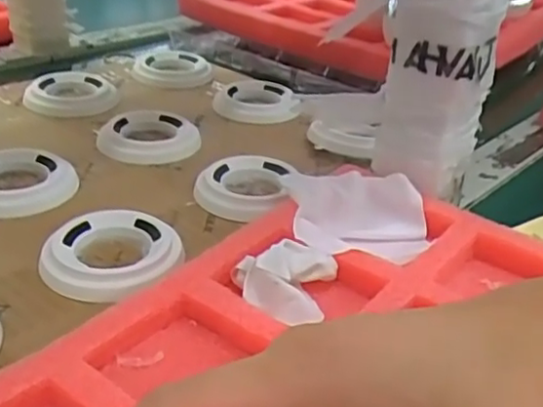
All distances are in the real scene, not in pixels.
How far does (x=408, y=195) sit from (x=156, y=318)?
16.2 cm

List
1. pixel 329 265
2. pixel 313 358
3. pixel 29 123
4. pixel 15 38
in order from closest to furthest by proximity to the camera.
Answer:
pixel 313 358
pixel 329 265
pixel 29 123
pixel 15 38

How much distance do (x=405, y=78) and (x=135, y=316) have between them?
7.65 inches

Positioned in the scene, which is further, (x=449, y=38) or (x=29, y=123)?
(x=29, y=123)

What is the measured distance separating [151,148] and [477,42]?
8.77 inches

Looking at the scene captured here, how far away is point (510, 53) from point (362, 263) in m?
0.56

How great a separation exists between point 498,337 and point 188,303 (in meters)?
0.15

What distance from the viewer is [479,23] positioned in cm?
33.1

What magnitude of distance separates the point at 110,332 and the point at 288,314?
0.256 feet

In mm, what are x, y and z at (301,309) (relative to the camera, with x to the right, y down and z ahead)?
(14, 48, 297)

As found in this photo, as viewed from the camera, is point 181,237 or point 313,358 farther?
point 181,237

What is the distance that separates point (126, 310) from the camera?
27.7cm

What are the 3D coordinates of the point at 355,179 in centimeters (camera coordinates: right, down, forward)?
(4.9, -1.4, 37.9)

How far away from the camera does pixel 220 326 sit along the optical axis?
0.28 meters

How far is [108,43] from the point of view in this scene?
0.71 meters

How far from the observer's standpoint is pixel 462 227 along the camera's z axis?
347mm

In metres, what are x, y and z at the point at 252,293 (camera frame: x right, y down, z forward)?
(-0.008, 0.041, 0.297)

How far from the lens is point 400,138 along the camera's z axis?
378mm

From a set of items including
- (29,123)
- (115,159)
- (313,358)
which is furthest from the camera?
(29,123)

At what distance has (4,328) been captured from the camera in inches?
11.64

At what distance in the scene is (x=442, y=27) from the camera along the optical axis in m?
0.33

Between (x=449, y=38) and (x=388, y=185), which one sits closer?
(x=449, y=38)

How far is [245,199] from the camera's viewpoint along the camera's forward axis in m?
0.39
